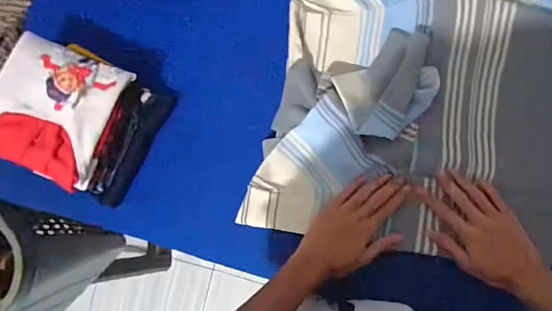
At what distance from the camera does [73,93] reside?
1.905ft

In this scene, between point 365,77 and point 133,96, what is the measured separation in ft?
1.07

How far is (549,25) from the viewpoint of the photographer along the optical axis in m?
0.49

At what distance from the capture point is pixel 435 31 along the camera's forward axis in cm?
52.7

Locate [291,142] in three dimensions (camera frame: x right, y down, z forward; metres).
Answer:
(0.025, -0.018, 0.557)

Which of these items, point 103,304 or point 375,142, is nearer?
point 375,142

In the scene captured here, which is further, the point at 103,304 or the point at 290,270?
the point at 103,304

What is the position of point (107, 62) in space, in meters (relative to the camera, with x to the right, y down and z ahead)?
(-0.229, -0.128, 0.595)

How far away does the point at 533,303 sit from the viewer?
1.367 ft

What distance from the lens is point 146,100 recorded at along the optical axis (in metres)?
0.61

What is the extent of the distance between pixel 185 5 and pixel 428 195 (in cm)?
45.9

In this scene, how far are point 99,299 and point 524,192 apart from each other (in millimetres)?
1436

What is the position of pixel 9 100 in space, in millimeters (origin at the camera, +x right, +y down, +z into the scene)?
(-348, -72, 585)

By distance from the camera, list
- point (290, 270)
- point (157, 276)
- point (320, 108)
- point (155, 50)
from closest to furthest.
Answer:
point (290, 270) → point (320, 108) → point (155, 50) → point (157, 276)

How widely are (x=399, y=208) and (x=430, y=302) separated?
0.409 ft

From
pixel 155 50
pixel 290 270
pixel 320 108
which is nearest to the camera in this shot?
pixel 290 270

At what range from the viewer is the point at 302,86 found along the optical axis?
555 millimetres

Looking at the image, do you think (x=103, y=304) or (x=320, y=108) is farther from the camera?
(x=103, y=304)

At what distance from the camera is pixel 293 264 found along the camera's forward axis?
1.608 ft

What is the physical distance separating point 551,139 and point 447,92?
0.503 feet

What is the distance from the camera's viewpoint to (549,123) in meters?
0.50

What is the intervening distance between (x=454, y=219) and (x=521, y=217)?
11.4 centimetres

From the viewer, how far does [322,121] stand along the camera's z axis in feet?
1.76
